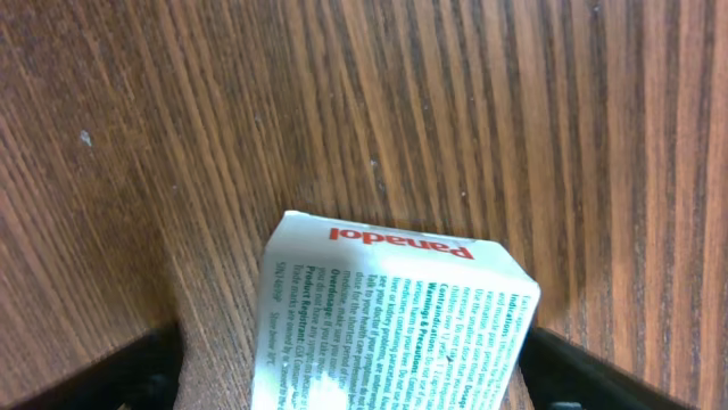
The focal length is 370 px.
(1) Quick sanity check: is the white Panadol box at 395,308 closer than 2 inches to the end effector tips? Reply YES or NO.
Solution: YES
